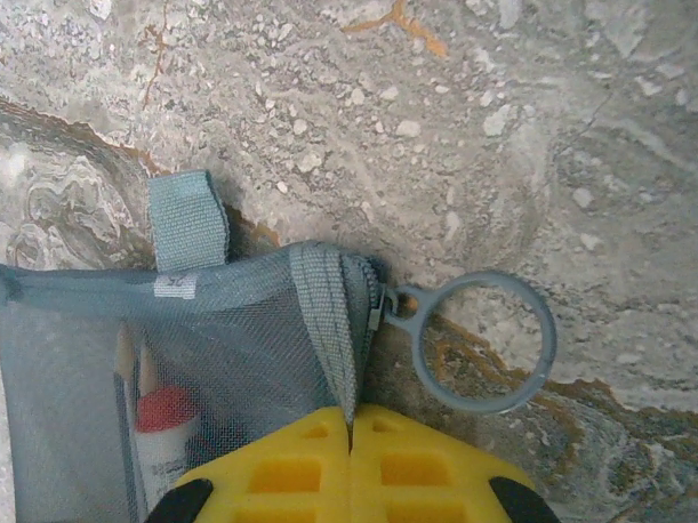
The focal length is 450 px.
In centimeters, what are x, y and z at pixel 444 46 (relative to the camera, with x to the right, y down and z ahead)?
(1.6, -3.7, 7.6)

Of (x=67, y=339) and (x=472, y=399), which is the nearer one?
(x=472, y=399)

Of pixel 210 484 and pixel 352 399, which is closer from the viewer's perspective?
pixel 210 484

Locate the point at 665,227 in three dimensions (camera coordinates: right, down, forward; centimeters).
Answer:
(4.6, -0.5, 6.4)

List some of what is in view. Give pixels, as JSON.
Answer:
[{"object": "mesh pouch", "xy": [241, 318]}]

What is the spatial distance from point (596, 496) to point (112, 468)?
13.5 cm

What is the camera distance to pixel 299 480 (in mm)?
72

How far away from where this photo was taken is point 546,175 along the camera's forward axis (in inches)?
2.80

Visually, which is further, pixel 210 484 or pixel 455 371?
pixel 455 371

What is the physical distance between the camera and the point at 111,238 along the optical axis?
0.437 ft

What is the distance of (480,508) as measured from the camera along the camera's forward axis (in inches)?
2.24

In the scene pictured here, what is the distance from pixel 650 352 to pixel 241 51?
9.7 cm

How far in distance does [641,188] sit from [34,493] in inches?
8.04

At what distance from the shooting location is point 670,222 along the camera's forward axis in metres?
0.064

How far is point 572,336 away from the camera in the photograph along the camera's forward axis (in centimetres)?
7.3

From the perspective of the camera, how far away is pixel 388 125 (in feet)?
0.274

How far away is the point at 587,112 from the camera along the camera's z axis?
0.220 feet

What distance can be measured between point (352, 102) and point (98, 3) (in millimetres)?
87
